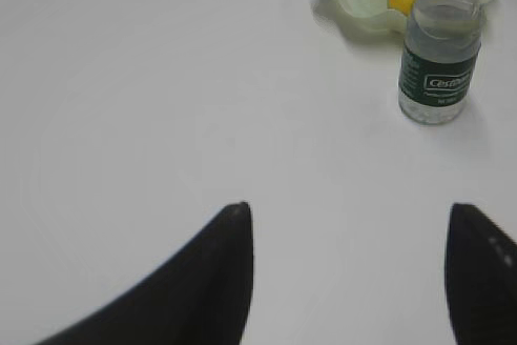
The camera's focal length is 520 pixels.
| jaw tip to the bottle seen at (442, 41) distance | 30 centimeters |
